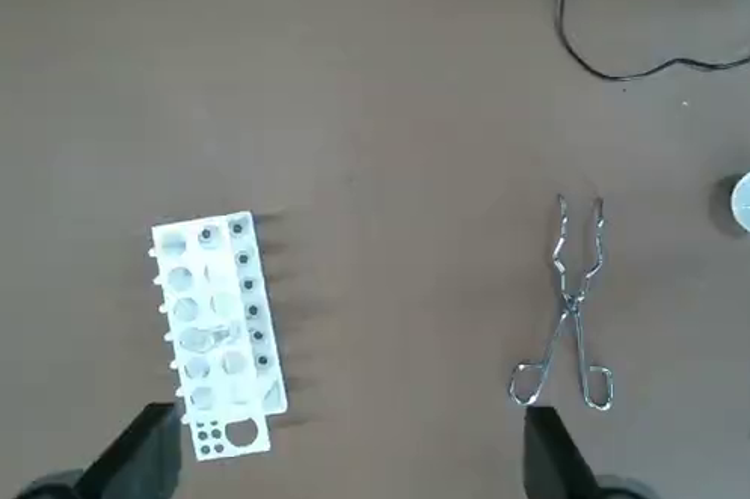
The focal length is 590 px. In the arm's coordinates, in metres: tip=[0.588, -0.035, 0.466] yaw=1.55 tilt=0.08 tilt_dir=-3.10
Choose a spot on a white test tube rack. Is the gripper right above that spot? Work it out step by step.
White test tube rack: at (215, 315)
Spot straight below the gripper: (389, 251)
Error right in the image ~ -0.159 m
Error up in the image ~ -0.050 m
Image right, in the arm's axes = (cos(yaw), sin(yaw)) = (cos(1.55), sin(1.55)) = (0.021, 1.000)
Image up, in the arm's axes = (-sin(yaw), cos(yaw)) = (-1.000, 0.021)
Move = error right * image right + error up * image up = -0.159 * (0.021, 1.000) + (-0.050) * (-1.000, 0.021) = (0.047, -0.160) m
Goal = tip + move = (0.588, -0.035) + (0.047, -0.160) = (0.635, -0.195) m
Length of the move = sqrt(0.047**2 + (-0.160)**2) = 0.167 m
Lined up (within 0.02 m)? 0.167 >= 0.02, so no
